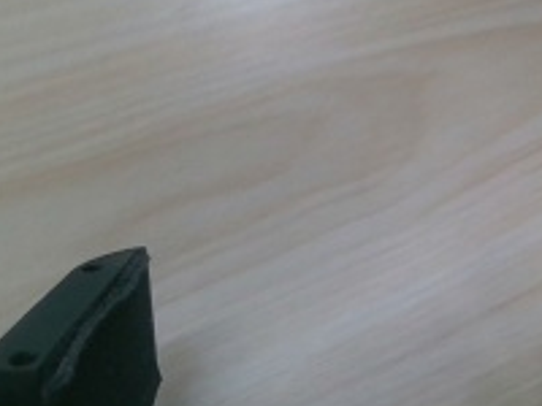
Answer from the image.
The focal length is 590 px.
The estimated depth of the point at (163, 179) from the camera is fourteen centimetres.
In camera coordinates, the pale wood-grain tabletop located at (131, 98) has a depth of sixteen centimetres.
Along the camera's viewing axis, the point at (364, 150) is fifteen centimetres out.
